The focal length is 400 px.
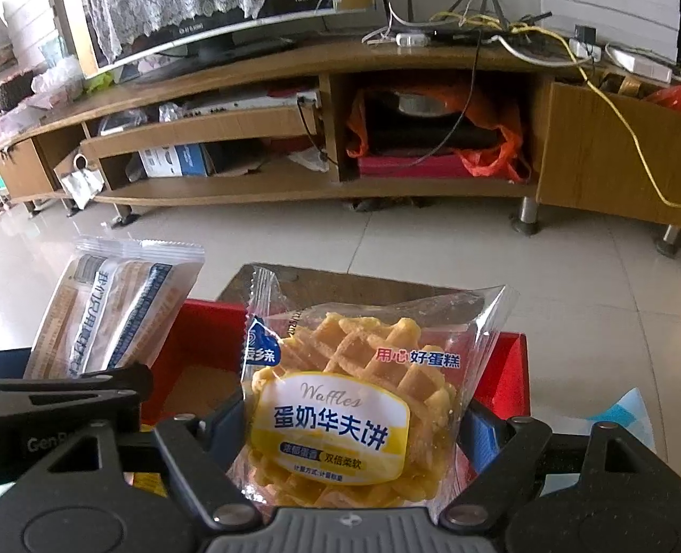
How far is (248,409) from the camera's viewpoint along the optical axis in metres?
0.119

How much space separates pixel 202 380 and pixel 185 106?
2.263ft

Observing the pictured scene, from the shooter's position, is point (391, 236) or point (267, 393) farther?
point (391, 236)

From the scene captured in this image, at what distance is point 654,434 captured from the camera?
16.94 inches

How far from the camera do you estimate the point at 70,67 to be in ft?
3.257

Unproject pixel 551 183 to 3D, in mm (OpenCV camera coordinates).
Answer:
(384, -178, 641)

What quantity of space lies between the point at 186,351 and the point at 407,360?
0.254 m

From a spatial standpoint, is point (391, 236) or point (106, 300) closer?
point (106, 300)

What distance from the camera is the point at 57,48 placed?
3.406 ft

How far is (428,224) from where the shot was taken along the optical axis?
34.22 inches

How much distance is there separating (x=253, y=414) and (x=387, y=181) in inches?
28.08

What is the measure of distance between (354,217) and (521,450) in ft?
2.850

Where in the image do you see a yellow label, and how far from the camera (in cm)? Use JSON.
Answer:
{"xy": [347, 404], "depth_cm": 10.9}

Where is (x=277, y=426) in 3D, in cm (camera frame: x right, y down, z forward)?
(-1.9, 4.5, 11.3)

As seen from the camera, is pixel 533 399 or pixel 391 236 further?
pixel 391 236

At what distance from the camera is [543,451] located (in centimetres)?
7.3

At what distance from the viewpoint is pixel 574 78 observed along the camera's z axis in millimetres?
537

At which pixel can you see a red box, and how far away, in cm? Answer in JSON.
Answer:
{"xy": [501, 377], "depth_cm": 24.5}

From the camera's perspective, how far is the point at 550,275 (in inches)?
27.98
